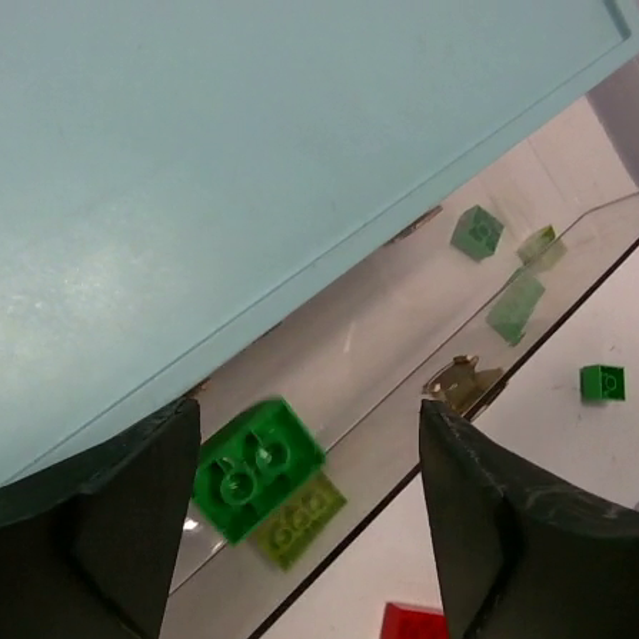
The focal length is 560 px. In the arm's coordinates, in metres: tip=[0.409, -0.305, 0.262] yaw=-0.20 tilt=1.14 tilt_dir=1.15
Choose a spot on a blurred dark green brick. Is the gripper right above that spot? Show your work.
Blurred dark green brick: at (256, 465)
Going straight down, the gripper lands at: (243, 425)
Gap right in the picture ≈ 0.006 m
Gap up in the picture ≈ -0.014 m
Picture right, in the arm's axes = (cos(yaw), sin(yaw)) = (cos(-0.20), sin(-0.20)) = (0.980, -0.199)
Picture up, in the arm's axes = (-sin(yaw), cos(yaw)) = (0.199, 0.980)
Move = gap right × picture right + gap up × picture up = 0.006 × (0.980, -0.199) + (-0.014) × (0.199, 0.980) = (0.003, -0.015) m
Target = tip + move = (0.409, -0.305) + (0.003, -0.015) = (0.412, -0.320) m
Distance to move = √(0.003² + (-0.015)²) = 0.015 m
Lined up (within 0.02 m)? 0.015 < 0.02, so yes
